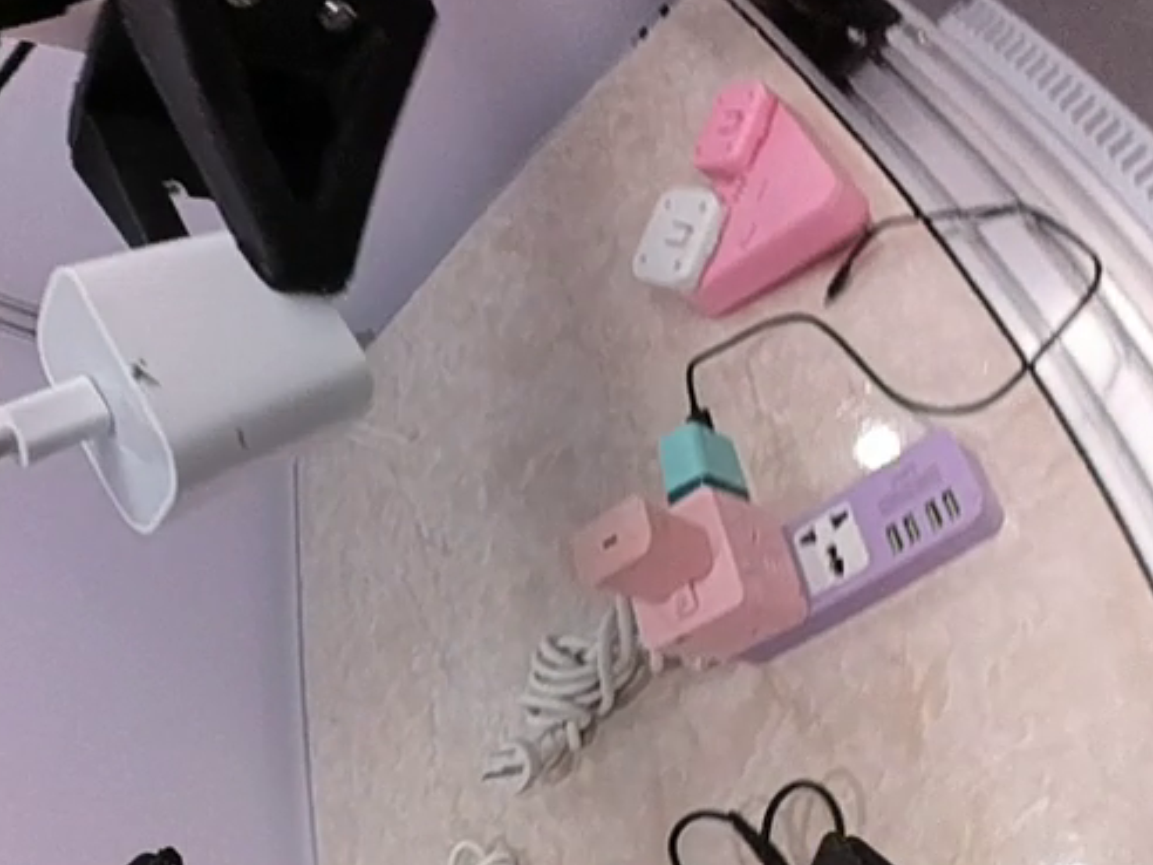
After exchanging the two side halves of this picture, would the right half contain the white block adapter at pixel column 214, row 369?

Yes.

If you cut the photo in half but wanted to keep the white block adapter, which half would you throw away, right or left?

Right.

